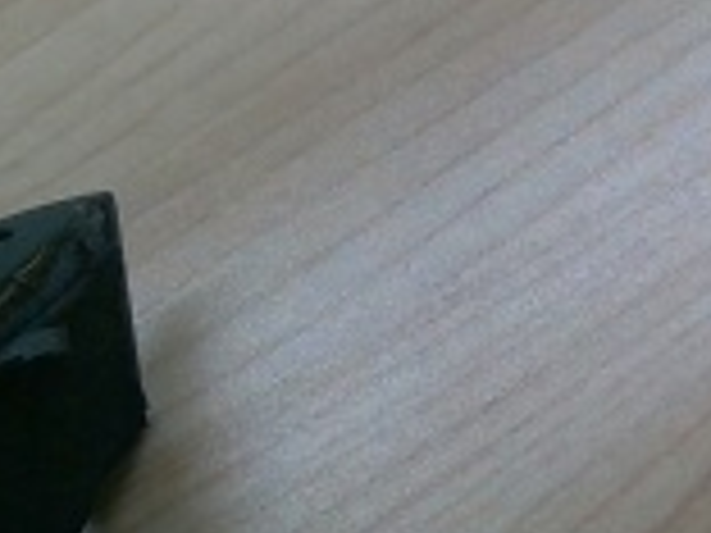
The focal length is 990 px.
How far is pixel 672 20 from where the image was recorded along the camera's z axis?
4.30 inches

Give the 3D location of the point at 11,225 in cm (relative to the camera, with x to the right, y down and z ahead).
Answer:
(-2.6, -0.3, 8.2)

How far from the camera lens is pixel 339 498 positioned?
0.097 metres

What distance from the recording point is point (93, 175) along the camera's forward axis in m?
0.114

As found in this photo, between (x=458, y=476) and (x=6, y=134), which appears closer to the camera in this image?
(x=458, y=476)

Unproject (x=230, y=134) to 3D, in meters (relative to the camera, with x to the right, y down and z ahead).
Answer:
(-0.013, -0.015, 0.113)

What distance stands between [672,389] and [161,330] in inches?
2.04

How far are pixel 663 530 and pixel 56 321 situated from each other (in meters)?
0.056

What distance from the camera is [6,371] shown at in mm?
73

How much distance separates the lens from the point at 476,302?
0.332 ft

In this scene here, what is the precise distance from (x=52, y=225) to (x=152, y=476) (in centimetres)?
3.1

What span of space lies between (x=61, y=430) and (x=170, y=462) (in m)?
0.022

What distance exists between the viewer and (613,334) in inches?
3.84

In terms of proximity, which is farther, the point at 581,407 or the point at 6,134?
the point at 6,134

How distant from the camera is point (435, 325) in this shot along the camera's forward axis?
10.1cm

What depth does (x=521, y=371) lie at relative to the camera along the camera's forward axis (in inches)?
3.86

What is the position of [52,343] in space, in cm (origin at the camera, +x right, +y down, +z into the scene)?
(-2.1, 0.5, 7.6)

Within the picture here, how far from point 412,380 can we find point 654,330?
0.025m

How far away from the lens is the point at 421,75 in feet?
0.367
